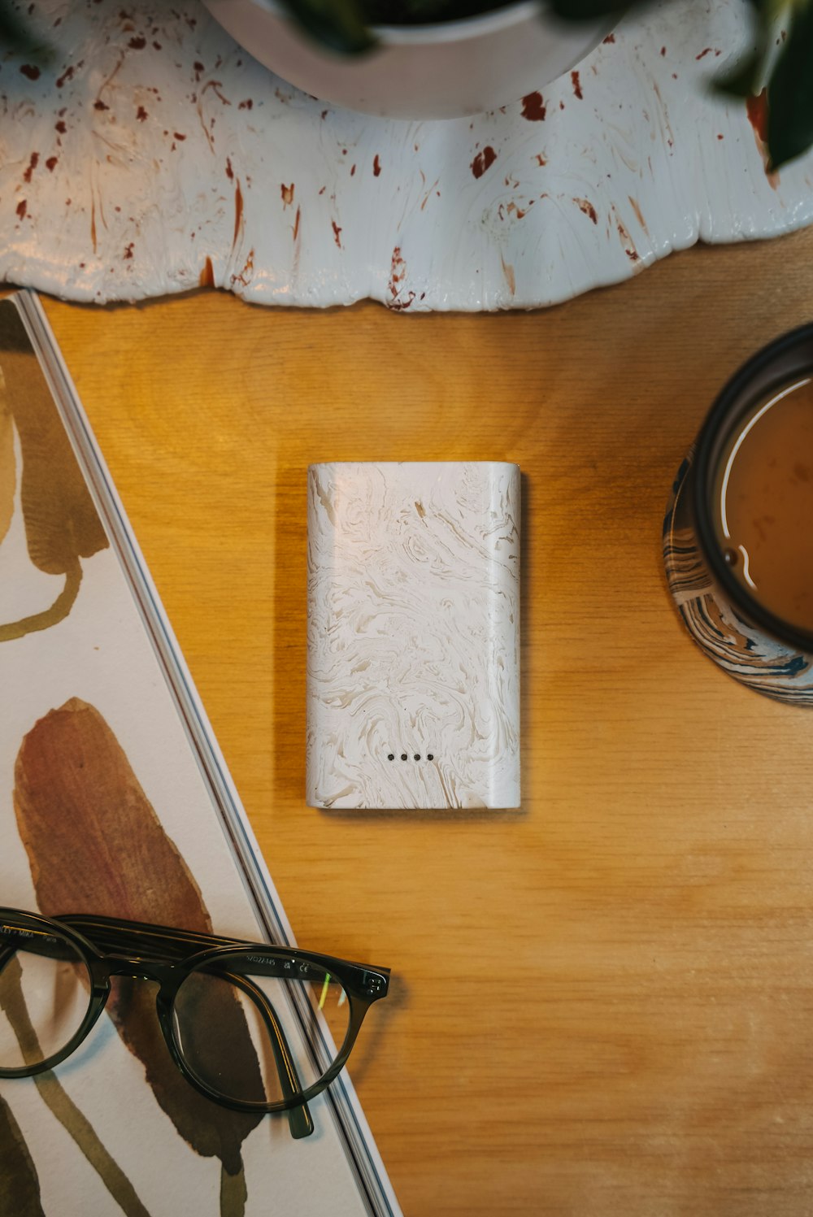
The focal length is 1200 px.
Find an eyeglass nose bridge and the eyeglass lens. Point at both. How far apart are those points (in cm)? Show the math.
Eyeglass nose bridge: at (137, 970), depth ≈ 31.1 cm
Eyeglass lens: at (259, 1026), depth ≈ 31.2 cm
Offset across the image ≈ 3.5 cm
Depth offset = 31.2 − 31.1 = 0.1 cm
Total distance = √(offset across the image² + depth offset²) = √(3.5² + 0.1²) = 3.5 cm
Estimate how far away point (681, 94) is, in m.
0.295
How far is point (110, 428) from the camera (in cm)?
31.6
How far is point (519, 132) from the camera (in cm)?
29.8
